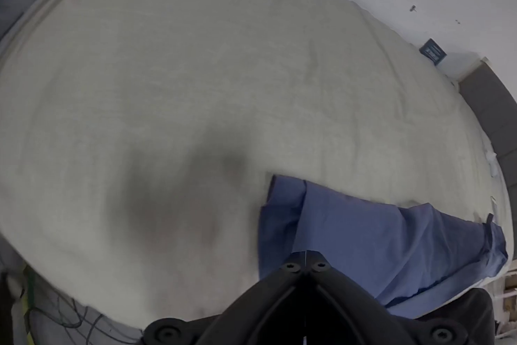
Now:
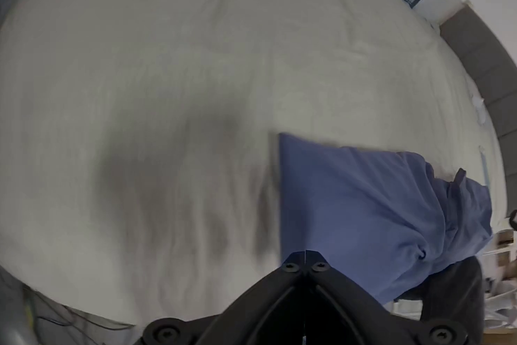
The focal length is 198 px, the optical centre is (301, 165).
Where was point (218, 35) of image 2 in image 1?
[317, 104]
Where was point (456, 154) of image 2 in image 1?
[473, 206]
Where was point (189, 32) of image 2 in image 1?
[295, 96]
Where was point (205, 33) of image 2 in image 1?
[307, 100]
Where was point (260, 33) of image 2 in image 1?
[343, 106]
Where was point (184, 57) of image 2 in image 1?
[296, 119]
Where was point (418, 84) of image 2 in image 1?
[444, 146]
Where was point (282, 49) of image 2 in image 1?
[359, 121]
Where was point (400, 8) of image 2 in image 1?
[427, 70]
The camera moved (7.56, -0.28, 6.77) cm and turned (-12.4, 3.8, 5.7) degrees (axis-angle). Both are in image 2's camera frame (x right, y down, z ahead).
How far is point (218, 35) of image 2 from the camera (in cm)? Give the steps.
In image 1: (317, 104)
Lens distortion: too large to triangulate
Depth ≈ 15.9 cm
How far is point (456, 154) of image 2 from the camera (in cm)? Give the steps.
In image 1: (473, 206)
Lens distortion: too large to triangulate
Depth ≈ 34.3 cm
